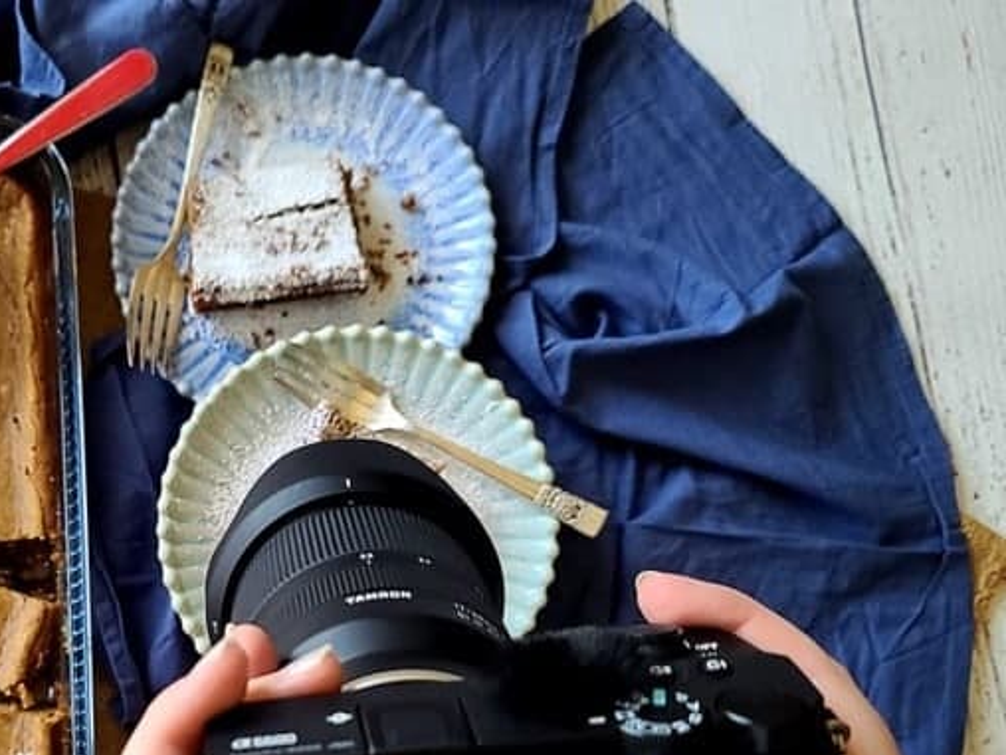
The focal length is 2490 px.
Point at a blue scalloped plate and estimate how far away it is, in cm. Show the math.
Location: (389, 207)
Opposite edges: (115, 203), (492, 215)
Apparent span = sqrt((492 - 115)^2 + (215 - 203)^2) = 377 px
Actual span ≈ 13.9 cm
Depth = focal length * actual span / apparent span = 2490 * 13.9 / 377 = 91.8 cm
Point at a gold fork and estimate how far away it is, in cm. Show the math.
Location: (387, 415)
Opposite edges: (276, 355), (601, 526)
Apparent span = sqrt((601 - 276)^2 + (526 - 355)^2) = 367 px
Actual span ≈ 13.3 cm
Depth = focal length * actual span / apparent span = 2490 * 13.3 / 367 = 90.2 cm
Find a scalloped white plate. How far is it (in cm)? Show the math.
Location: (290, 427)
Opposite edges: (167, 470), (543, 450)
Apparent span = sqrt((543 - 167)^2 + (470 - 450)^2) = 377 px
Actual span ≈ 13.6 cm
Depth = focal length * actual span / apparent span = 2490 * 13.6 / 377 = 89.8 cm
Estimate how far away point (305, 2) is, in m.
0.93
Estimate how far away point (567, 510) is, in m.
0.89
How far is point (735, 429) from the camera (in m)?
0.90
